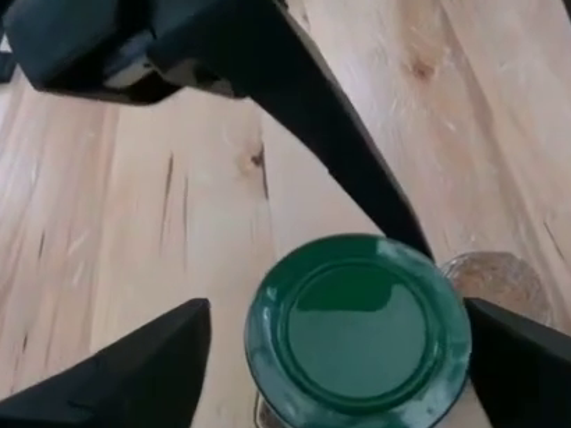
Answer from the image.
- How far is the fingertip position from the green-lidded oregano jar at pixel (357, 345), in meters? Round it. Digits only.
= 0.02
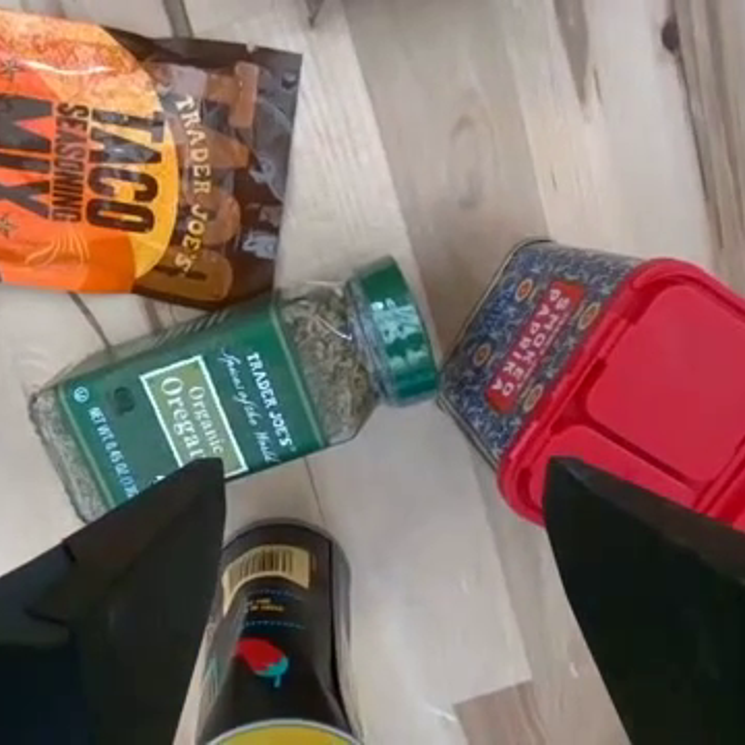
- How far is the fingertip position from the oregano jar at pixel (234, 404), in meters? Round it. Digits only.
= 0.08
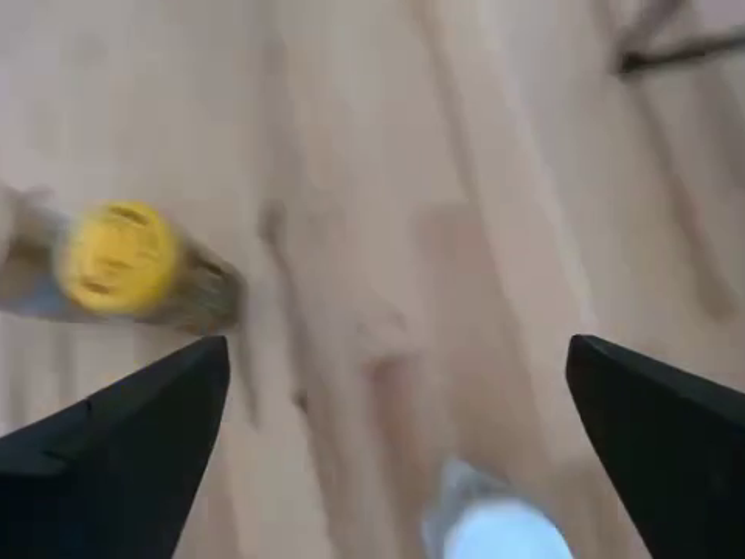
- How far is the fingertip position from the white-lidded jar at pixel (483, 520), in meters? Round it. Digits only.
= 0.11
